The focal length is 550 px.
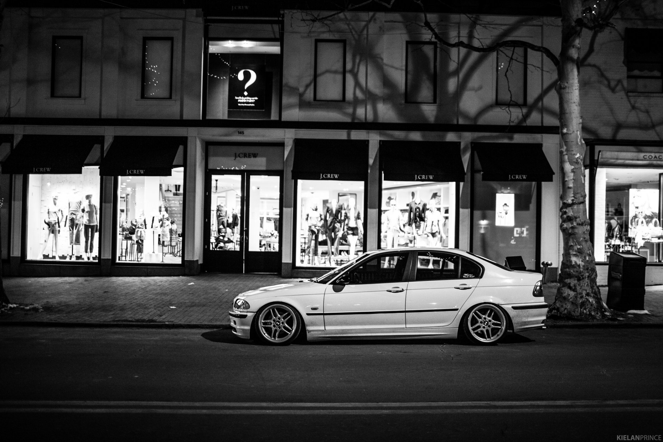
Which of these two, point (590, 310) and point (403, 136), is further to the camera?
point (403, 136)

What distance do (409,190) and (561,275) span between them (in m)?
6.18

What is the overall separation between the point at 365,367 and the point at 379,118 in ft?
34.3

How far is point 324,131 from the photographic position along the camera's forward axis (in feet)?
52.9

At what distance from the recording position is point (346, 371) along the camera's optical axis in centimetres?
667

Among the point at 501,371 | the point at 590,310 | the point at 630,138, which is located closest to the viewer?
the point at 501,371

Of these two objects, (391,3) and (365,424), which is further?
(391,3)

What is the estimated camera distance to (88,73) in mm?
16266

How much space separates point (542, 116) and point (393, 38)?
193 inches

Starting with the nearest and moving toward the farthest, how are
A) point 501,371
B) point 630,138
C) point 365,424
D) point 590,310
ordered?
point 365,424
point 501,371
point 590,310
point 630,138

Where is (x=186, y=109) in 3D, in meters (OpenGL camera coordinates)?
(-4.25, 3.27, -16.19)

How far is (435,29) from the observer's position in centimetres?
1609

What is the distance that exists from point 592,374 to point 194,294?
9094 mm

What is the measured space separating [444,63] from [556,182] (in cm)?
476

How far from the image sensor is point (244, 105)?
54.1 ft

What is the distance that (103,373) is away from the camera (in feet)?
21.2

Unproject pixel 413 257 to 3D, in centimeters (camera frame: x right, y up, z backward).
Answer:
(126, -56, -847)

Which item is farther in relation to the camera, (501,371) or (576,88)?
(576,88)

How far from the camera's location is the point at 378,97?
635 inches

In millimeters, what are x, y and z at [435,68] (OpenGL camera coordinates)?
(3063, 4470, -16219)

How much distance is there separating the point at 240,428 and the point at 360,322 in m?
3.67

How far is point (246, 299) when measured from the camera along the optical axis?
825 cm

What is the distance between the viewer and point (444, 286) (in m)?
8.22
